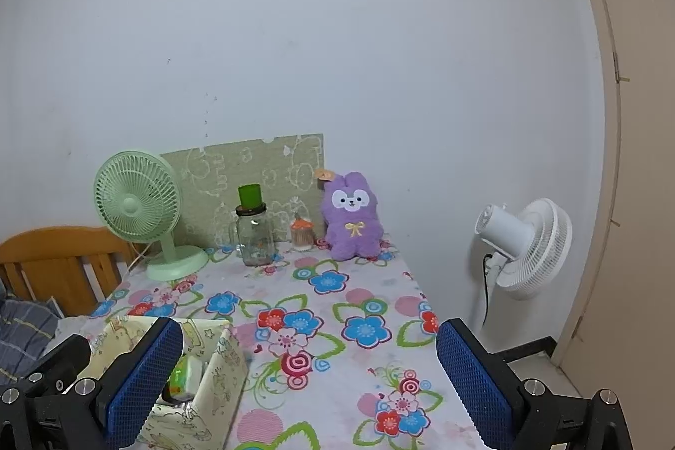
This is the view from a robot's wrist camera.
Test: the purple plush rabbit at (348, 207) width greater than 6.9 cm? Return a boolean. true
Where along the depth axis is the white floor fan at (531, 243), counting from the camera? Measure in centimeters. 64.5 cm
